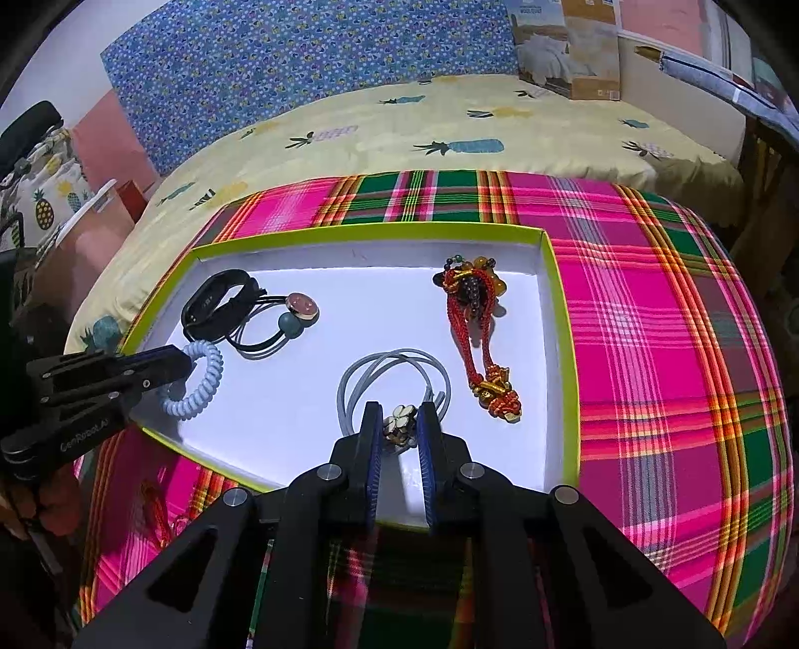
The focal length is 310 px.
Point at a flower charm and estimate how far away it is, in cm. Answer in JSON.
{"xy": [400, 424], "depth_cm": 12.6}
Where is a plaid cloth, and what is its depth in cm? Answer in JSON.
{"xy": [630, 246], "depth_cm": 17.5}
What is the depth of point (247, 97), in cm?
86.0
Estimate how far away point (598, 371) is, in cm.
13.2
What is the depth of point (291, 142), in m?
0.70
